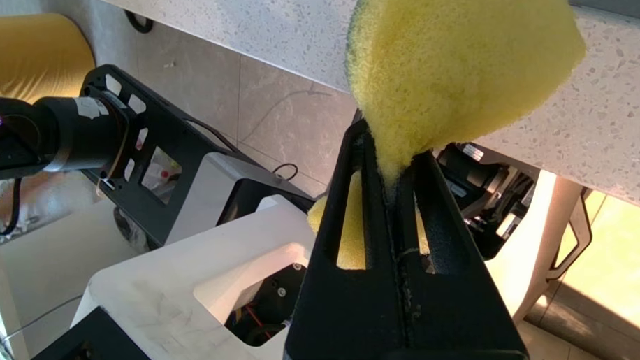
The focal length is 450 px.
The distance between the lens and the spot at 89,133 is 52.6 cm.
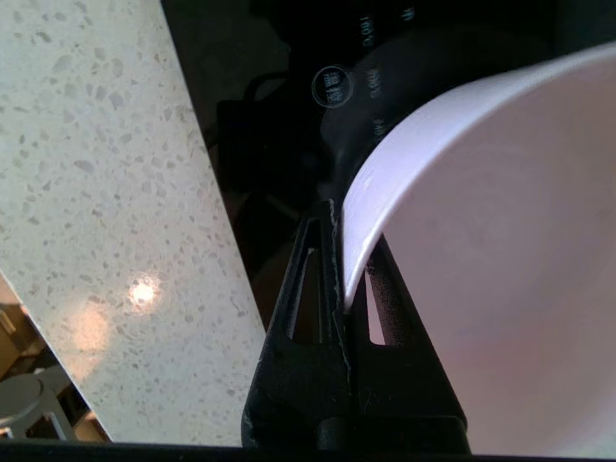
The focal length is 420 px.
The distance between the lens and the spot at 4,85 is 13.4 cm.
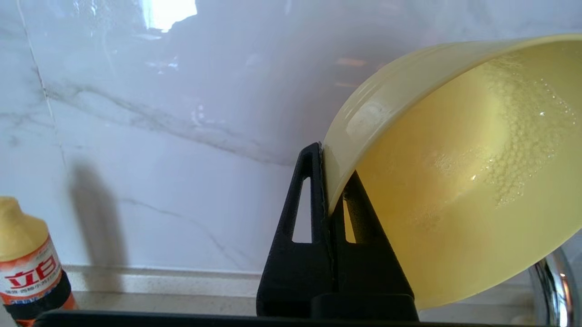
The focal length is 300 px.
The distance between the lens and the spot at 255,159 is 37.0 cm.
